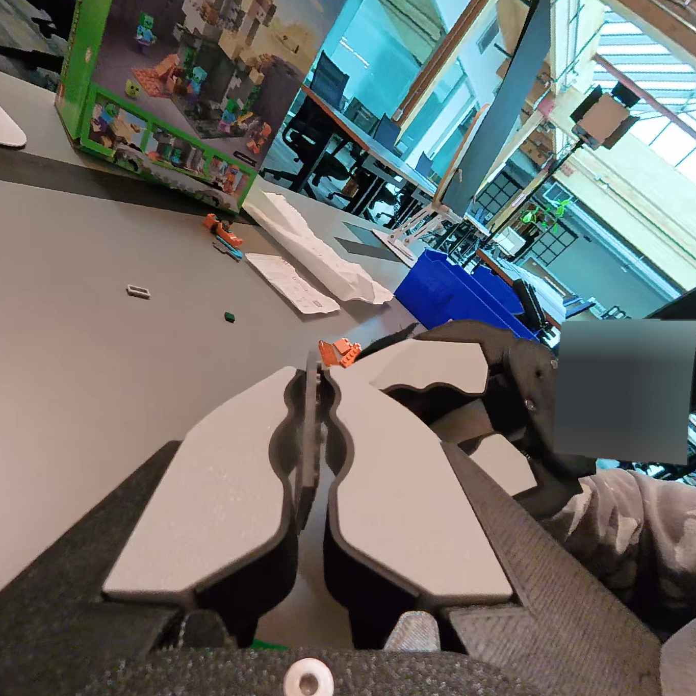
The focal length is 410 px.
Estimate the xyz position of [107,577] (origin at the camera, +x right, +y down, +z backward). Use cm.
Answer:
(-3.8, 3.6, -5.7)

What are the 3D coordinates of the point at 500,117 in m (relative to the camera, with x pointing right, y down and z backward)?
(0.367, -0.551, -1.140)

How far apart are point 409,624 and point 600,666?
25 mm

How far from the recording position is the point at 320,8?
462 mm

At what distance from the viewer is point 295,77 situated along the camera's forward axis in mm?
484

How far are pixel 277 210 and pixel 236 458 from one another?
0.522 meters

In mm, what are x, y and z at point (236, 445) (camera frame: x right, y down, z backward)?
(-25, 23, -89)

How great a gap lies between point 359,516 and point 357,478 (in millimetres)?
10

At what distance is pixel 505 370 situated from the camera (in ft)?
0.685

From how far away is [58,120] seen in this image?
0.420 m

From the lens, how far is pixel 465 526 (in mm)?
73

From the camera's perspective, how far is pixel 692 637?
0.259m

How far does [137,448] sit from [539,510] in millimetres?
195

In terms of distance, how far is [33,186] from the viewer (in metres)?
0.314

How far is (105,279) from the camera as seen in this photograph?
0.942ft

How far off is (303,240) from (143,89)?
228 millimetres

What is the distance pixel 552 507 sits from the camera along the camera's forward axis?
181 millimetres
